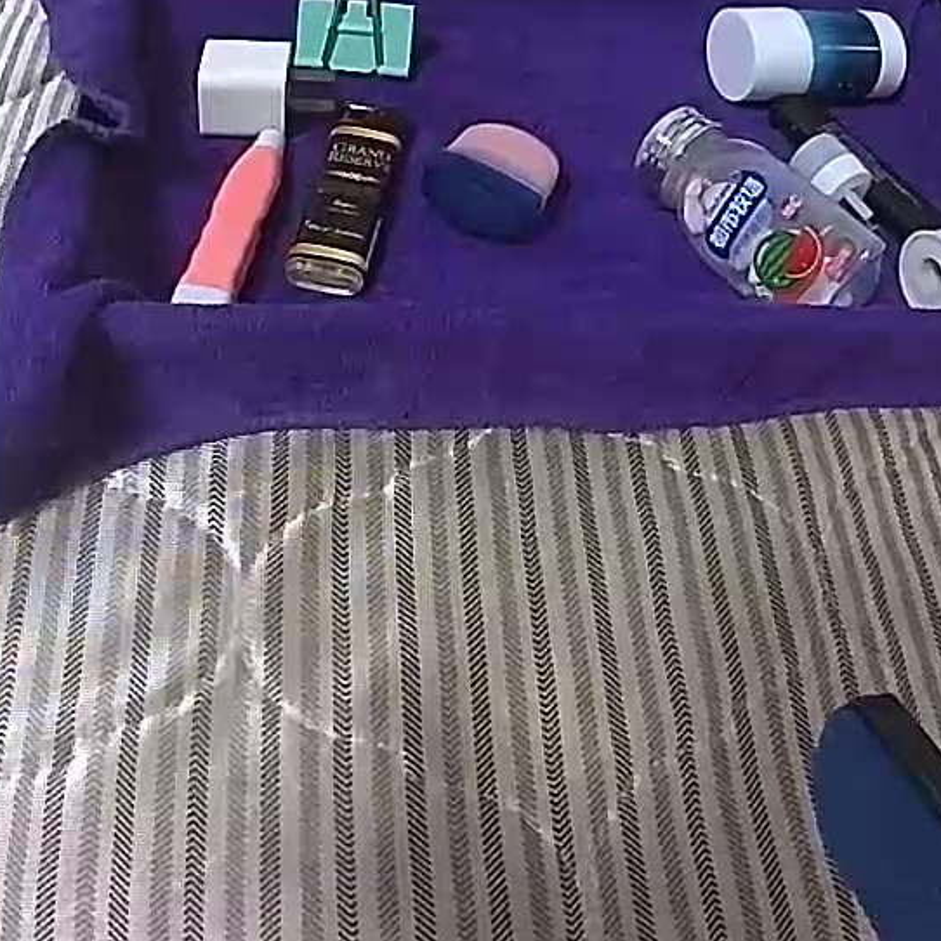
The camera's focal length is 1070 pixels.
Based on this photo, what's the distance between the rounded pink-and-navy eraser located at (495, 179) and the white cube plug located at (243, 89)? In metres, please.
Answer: about 0.086 m
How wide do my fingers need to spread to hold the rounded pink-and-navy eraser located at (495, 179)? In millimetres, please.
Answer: about 37 mm
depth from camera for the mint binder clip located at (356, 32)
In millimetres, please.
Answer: about 366 mm
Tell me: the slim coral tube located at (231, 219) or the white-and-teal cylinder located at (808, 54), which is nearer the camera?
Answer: the slim coral tube
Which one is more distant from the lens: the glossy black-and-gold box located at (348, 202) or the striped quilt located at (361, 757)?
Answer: the glossy black-and-gold box
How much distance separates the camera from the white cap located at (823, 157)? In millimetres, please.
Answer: about 333 mm
